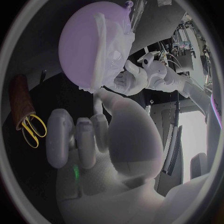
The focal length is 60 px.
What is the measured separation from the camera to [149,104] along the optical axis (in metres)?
2.49

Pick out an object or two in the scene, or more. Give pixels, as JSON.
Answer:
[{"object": "small green light", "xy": [76, 172]}]

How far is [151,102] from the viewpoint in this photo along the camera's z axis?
2405 mm

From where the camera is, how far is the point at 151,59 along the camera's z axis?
19.2cm
